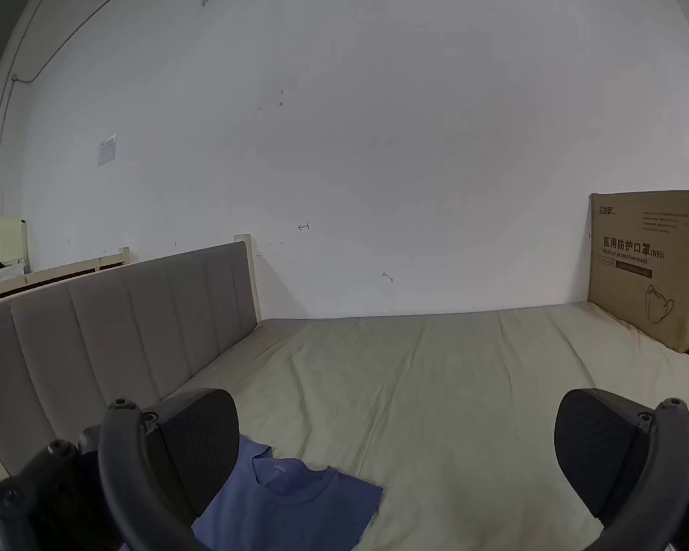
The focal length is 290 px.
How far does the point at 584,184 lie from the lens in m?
0.878

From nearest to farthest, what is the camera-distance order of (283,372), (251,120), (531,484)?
(531,484) < (283,372) < (251,120)

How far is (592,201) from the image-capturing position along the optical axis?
880mm

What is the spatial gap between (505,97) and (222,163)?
125.6 cm

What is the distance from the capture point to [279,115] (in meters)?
1.075

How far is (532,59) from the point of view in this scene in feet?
2.611

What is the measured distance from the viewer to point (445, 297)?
1.106 metres

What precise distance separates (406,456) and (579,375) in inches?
18.76

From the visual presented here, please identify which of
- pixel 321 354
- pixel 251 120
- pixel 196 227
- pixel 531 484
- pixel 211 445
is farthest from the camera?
pixel 196 227

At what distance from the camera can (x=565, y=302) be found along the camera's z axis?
1.004 metres

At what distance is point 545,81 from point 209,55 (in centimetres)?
160.7

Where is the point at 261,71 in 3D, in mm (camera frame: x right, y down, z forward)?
(-416, -898, 1046)

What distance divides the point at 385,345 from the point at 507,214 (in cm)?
70.1

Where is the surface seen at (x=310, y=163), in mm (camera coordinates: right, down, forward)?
(-150, -447, 1096)

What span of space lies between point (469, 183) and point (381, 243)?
0.423 metres

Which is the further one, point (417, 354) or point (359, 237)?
point (359, 237)

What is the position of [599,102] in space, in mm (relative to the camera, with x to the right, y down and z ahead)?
(1120, -792, 758)

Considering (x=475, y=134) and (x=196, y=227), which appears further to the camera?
(x=196, y=227)

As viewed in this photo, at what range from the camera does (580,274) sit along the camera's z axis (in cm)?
96.4

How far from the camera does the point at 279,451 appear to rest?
0.472 metres

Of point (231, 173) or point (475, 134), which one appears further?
point (231, 173)

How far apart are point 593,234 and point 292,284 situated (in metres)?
1.349

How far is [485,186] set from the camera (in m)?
0.982
